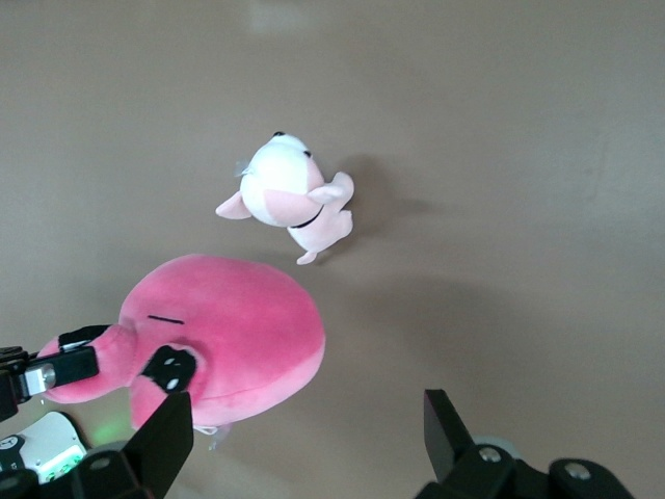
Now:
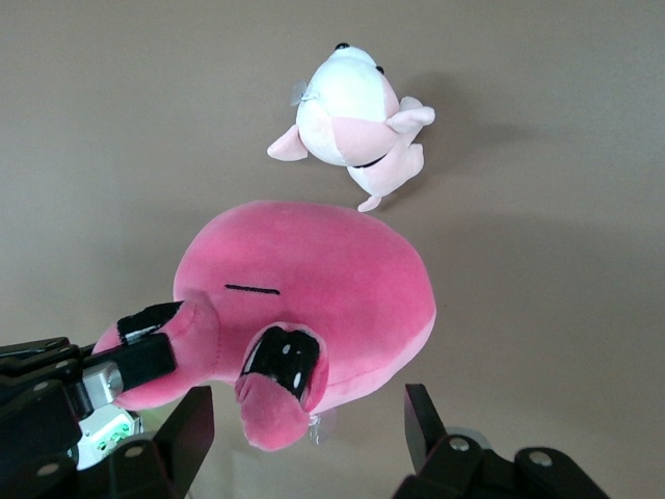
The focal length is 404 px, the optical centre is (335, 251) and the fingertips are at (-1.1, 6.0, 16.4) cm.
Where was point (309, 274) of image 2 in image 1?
[208, 311]
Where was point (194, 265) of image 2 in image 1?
[132, 300]
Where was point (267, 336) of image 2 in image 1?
[158, 351]
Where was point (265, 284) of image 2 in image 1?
[175, 316]
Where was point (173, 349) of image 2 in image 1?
[97, 359]
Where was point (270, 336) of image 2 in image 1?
[160, 351]
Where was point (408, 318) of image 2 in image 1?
[288, 351]
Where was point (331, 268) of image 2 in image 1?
[226, 308]
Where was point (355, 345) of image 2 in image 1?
[236, 367]
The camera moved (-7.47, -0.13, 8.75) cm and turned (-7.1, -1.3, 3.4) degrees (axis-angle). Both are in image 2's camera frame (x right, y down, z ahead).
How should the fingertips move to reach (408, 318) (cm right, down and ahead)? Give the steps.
Match in image 1: (288, 351)
Lens distortion: small
Without the rotation = (288, 351) rotated by (7.1, 1.3, -3.4) degrees = (303, 301)
Shift in x = 303 − 408 = -105 px
Pixels from centre = 303 − 335 = -32 px
Depth = (focal length × move right − pixels from centre × move ahead) ÷ shift = (404 × (-7.47) − (-32) × 8.75) ÷ (-105) = (-3017.88 − (-280)) ÷ (-105) = -2737.88 ÷ (-105) = 26.1 cm
Right of the camera = (x − centre x) × depth ÷ focal length = (408 − 335) × 26.1 ÷ 404 = 4.7 cm
Down from the camera = (y − centre y) × depth ÷ focal length = (318 − 251) × 26.1 ÷ 404 = 4.3 cm
From the fingertips = (right, down, depth) − fingertips = (4.7, 4.3, 26.1) − (-1.1, 6.0, 16.4) = (5.8, -1.7, 9.7) cm
If I closed now, would that point be between the fingertips? no
